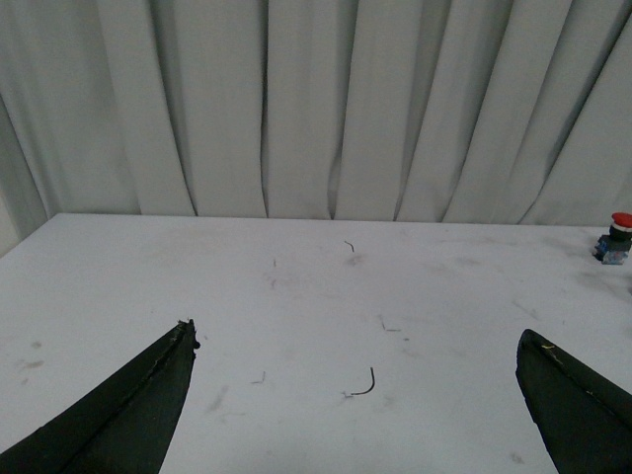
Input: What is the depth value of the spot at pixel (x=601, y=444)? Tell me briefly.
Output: The spot at pixel (x=601, y=444) appears at a camera distance of 7.4 cm.
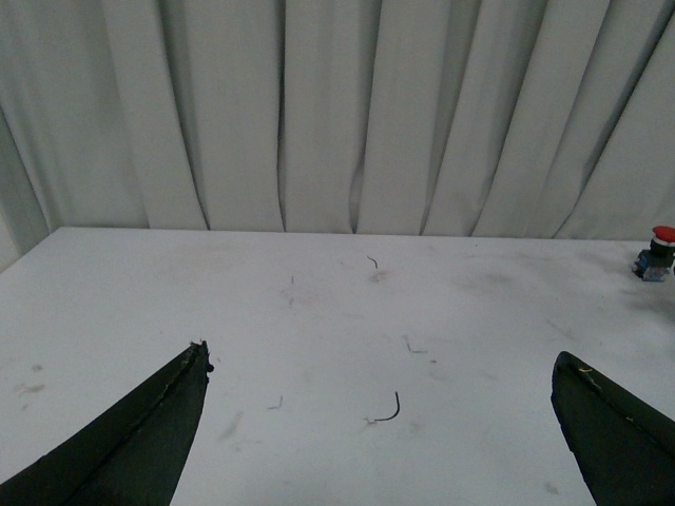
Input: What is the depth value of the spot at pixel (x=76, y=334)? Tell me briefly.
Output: The spot at pixel (x=76, y=334) appears at a camera distance of 47.2 cm.
